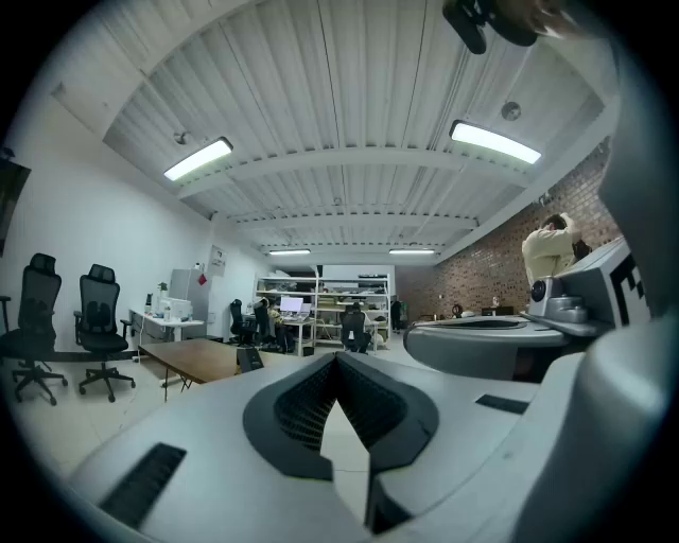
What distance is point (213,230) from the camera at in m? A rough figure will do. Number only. 2.7
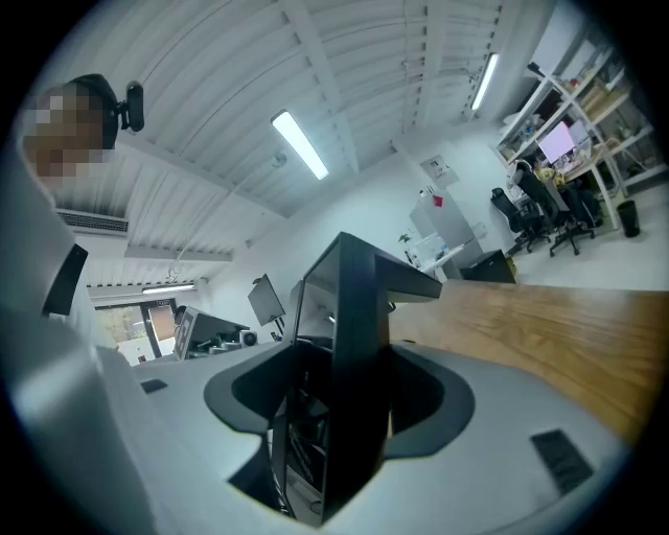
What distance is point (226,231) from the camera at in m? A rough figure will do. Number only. 2.5
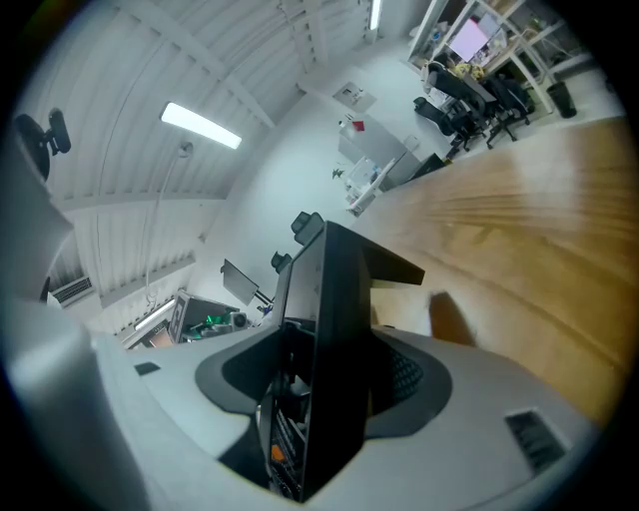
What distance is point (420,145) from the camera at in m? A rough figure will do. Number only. 1.7
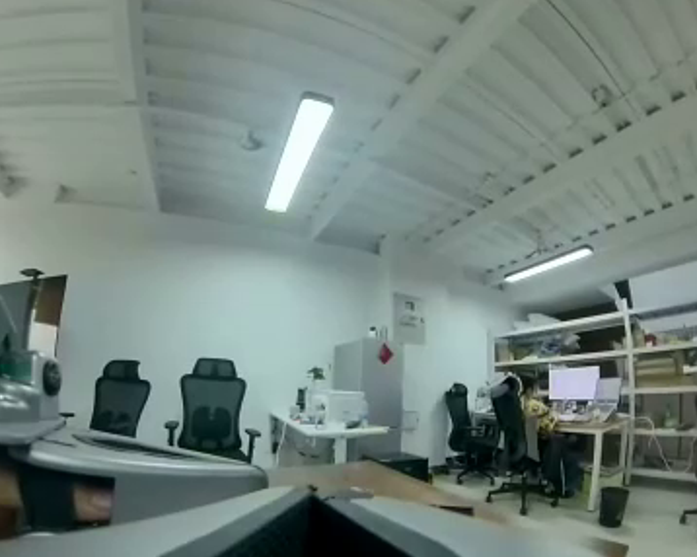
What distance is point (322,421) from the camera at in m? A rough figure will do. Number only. 1.7
